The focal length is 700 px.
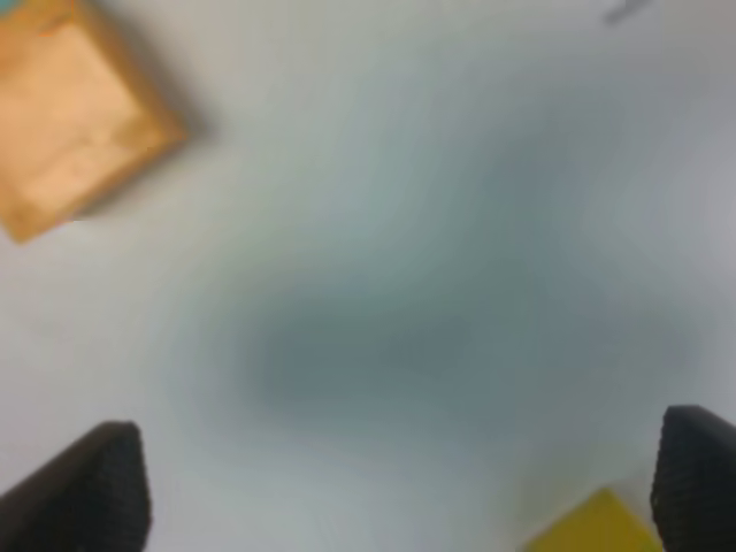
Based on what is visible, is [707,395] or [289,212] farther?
[707,395]

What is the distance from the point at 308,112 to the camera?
0.642ft

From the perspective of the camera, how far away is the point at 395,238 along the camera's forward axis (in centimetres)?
20.7

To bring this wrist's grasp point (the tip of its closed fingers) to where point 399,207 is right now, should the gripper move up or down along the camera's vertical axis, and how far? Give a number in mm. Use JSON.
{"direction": "up", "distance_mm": 50}

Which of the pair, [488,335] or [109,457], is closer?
[109,457]

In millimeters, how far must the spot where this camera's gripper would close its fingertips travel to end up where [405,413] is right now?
99

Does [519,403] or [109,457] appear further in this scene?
[519,403]

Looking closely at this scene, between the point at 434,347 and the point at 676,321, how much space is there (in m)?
0.080

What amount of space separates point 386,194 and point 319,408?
68 millimetres

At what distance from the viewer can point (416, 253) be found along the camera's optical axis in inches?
8.23

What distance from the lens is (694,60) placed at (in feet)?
0.693

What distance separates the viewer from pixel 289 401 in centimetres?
21.1

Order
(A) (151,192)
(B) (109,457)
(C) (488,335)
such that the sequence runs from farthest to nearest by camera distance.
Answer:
(C) (488,335)
(A) (151,192)
(B) (109,457)

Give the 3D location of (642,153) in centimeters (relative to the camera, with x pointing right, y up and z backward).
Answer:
(8.3, 3.8, -21.5)

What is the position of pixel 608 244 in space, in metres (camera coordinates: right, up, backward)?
(0.074, 0.010, -0.219)

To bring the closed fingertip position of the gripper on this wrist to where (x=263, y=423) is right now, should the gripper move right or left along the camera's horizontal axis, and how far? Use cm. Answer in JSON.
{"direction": "left", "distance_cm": 3.4}

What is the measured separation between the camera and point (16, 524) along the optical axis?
85 mm

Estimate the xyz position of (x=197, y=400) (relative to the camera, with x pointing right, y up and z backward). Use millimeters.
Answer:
(-51, -36, -206)

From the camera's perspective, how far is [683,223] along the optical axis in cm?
22.1

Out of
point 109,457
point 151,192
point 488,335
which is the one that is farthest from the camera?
point 488,335

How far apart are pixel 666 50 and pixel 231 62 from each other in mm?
127

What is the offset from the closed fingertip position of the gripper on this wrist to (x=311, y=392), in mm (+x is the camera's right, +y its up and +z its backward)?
(-20, -5, -91)

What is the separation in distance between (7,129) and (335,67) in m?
0.084

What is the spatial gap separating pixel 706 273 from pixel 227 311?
5.95 inches

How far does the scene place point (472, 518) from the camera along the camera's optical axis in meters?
0.228

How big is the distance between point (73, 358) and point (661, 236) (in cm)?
17.9

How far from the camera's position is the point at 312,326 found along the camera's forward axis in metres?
0.208
